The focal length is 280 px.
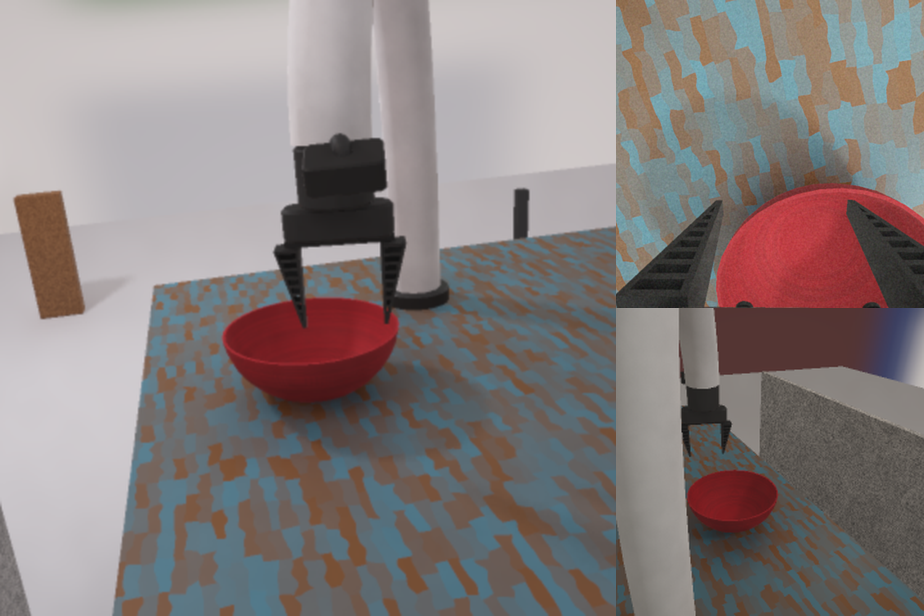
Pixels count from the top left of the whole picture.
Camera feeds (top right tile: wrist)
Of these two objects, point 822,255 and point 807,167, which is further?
point 822,255

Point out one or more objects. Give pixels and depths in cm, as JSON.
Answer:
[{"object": "bowl", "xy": [811, 250], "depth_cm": 28.7}]

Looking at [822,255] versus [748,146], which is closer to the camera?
[748,146]

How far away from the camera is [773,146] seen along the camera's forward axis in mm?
255

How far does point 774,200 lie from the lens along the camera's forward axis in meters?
0.208

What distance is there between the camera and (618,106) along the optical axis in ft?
0.789

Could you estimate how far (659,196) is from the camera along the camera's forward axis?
0.269m

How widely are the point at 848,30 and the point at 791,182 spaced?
140 millimetres

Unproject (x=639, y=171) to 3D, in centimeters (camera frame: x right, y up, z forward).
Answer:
(-12.5, -1.7, 26.0)

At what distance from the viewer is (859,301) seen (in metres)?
0.285

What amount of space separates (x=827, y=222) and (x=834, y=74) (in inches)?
5.54

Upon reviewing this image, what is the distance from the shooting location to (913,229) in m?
0.235

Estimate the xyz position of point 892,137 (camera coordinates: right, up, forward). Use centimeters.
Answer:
(11.0, 1.5, 25.5)

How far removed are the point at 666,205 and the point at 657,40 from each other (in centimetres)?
15.4

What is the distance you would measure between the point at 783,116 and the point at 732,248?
122mm

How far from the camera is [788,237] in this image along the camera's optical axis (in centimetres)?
28.2

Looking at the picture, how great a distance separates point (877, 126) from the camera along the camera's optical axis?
0.252 meters
